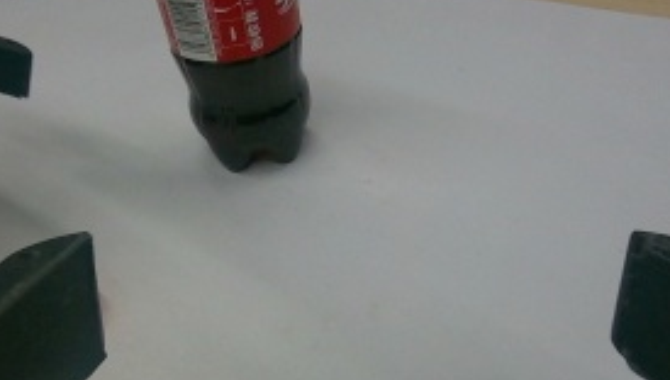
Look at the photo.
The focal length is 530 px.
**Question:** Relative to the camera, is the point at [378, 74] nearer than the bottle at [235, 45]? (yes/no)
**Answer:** no

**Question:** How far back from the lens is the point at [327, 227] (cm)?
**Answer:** I'd estimate 24.8cm.

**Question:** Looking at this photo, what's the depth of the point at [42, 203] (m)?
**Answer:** The depth is 0.276m.

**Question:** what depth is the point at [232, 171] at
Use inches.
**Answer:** I'd estimate 11.2in.

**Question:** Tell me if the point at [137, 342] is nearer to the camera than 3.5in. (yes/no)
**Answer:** no

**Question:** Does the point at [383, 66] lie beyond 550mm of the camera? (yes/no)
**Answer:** no

